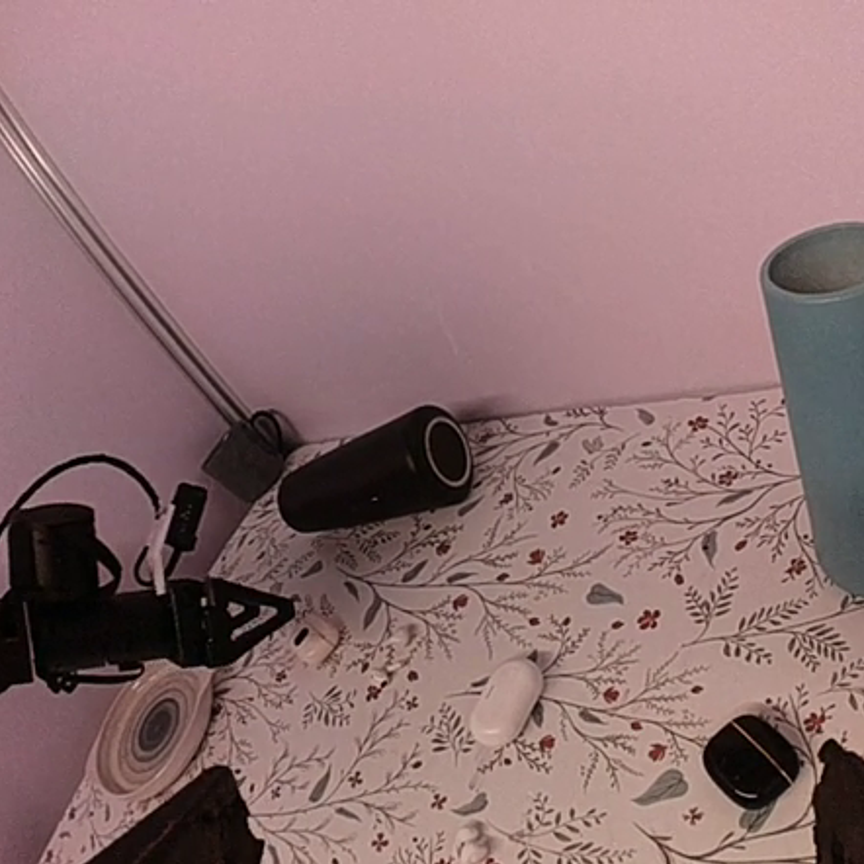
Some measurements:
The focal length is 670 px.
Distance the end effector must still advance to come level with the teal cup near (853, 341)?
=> About 0.20 metres.
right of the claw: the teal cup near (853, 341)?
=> Yes.
